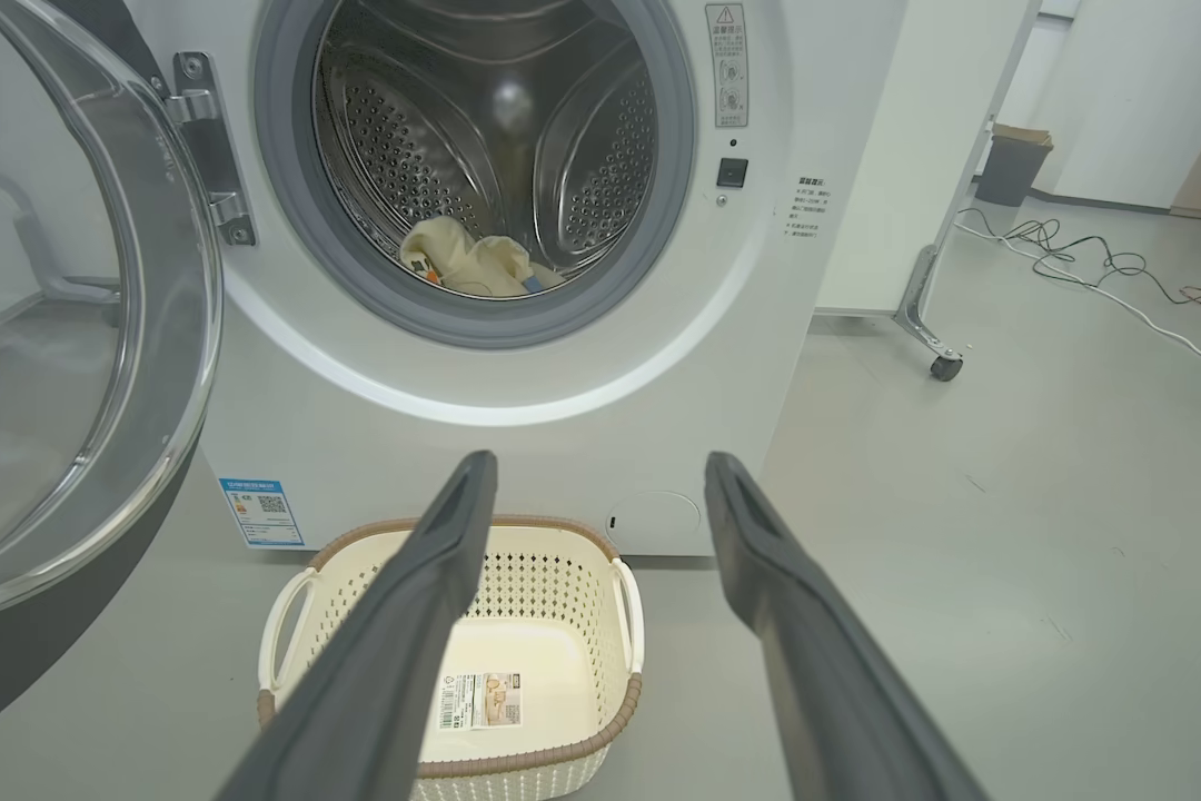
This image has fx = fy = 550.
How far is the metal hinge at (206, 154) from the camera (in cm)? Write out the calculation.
True span ≈ 13.8 cm
Opposite edges: (180, 52), (229, 243)
Apparent span = √((229 - 180)² + (243 - 52)²) = 197 px
Distance = focal length × true span / apparent span = 550 × 13.8 / 197 = 38.5 cm
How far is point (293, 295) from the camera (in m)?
0.473
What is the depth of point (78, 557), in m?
0.237
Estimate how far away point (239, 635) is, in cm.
58.5
